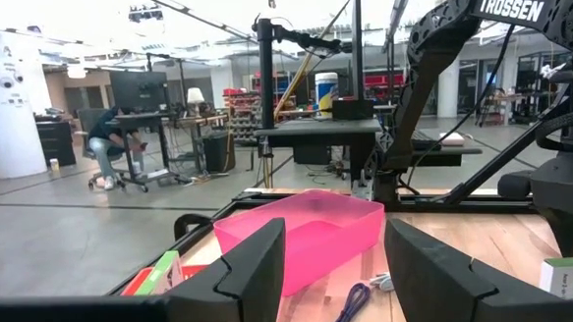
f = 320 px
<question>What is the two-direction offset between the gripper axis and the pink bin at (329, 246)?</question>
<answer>Right: 2.2 cm and down: 21.6 cm</answer>
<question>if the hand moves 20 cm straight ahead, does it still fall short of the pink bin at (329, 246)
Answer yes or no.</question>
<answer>Yes</answer>
